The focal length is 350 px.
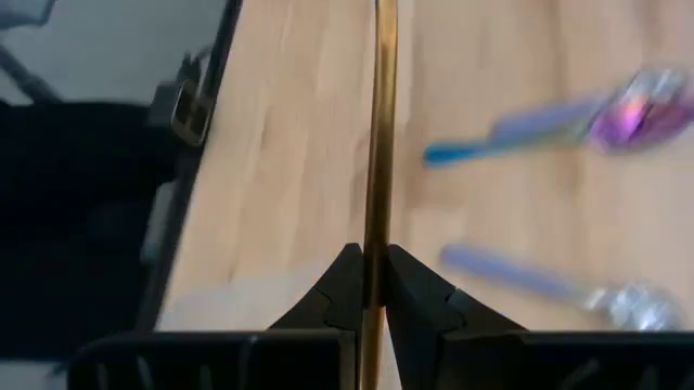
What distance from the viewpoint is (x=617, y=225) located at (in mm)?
264

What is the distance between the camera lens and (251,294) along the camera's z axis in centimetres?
28.2

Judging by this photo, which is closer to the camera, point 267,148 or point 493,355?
point 493,355

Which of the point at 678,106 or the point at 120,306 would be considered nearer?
the point at 678,106

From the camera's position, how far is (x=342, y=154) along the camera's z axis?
12.35 inches

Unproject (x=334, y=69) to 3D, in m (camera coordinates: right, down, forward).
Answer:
(-0.009, -0.126, 0.346)

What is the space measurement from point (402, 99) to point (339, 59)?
0.079 m

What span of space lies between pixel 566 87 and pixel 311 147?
0.759ft

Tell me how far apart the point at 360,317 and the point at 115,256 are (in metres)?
0.327

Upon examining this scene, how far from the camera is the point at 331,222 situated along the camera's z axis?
11.56 inches

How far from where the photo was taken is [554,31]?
328 mm

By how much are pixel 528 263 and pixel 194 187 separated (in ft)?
0.942

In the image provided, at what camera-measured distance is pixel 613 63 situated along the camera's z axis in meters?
0.309

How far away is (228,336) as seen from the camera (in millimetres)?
35

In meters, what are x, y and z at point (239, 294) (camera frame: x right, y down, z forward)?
(-0.084, 0.078, 0.283)

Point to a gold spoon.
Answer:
[380,129]

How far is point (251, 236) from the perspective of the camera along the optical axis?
298mm
